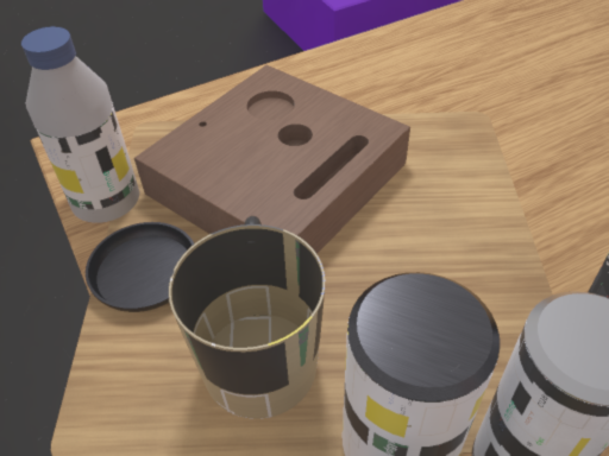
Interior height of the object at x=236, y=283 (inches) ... 3
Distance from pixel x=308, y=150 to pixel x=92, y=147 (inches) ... 6
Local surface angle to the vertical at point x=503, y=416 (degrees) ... 0
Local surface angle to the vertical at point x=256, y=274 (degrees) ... 4
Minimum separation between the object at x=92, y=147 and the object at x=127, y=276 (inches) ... 1
